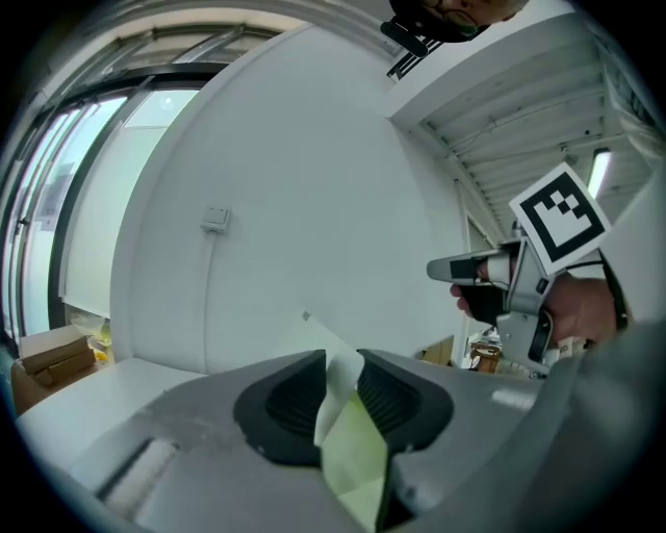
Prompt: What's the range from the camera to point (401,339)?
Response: 31.3 inches

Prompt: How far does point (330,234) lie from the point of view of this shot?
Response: 25.1 inches

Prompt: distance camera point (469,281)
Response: 5.2 inches

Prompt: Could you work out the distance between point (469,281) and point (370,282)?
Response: 23.1 inches

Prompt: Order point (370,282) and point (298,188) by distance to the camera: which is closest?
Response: point (298,188)

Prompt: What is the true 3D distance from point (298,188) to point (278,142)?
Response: 9.7 inches

